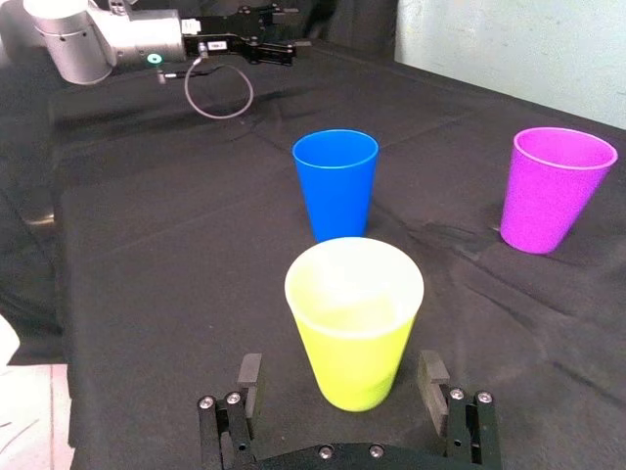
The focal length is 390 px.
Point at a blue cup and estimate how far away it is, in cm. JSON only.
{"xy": [335, 159], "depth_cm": 32.4}
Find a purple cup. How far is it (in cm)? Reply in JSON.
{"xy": [546, 203], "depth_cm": 26.8}
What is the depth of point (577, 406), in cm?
21.0
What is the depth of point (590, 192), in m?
0.26
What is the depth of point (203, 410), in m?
0.15
